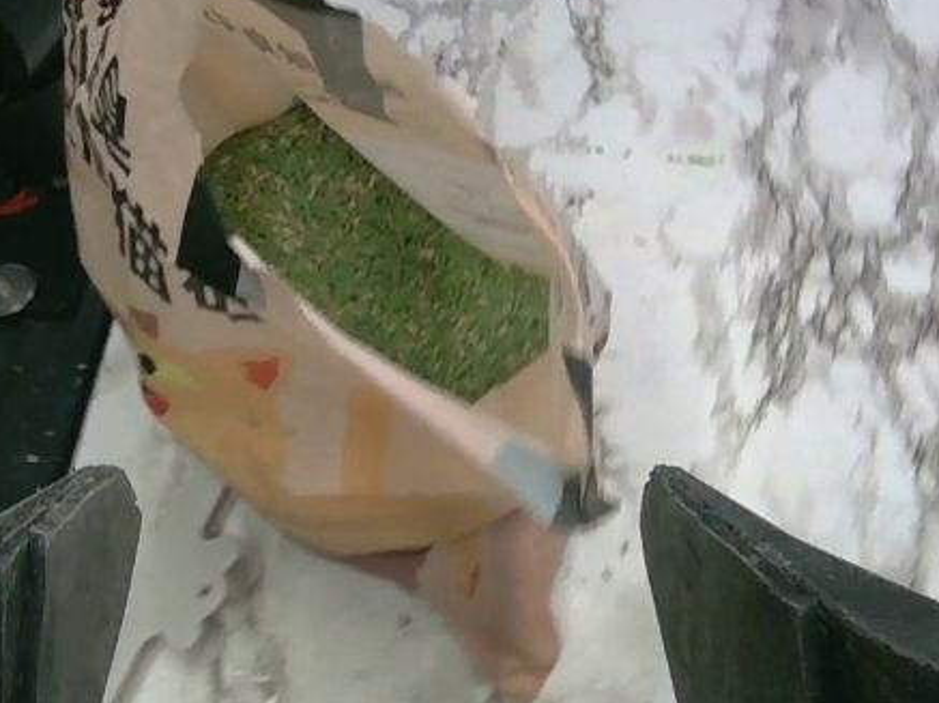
[INFO] remaining stroke from fingertips to the bag at (256, 405): 8.0 centimeters.
[INFO] sideways alignment to the bag at (256, 405): 4.0 centimeters to the left.
